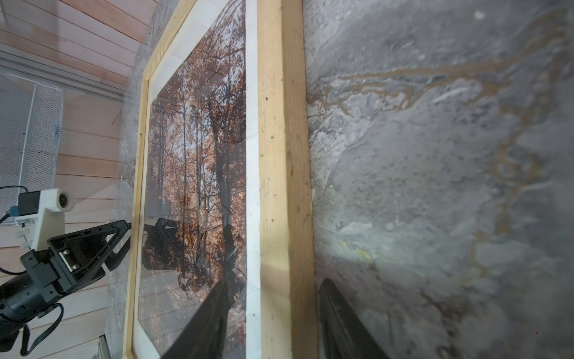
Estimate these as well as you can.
- From where this photo was taken, how far away is point (x=117, y=327), in centimetres?
- 43.9 centimetres
- Depth estimate for point (x=378, y=149), please. (in centimetres)
- 8.6 centimetres
- For point (x=448, y=133) and point (x=297, y=175), which is farther from the camera?
- point (x=297, y=175)
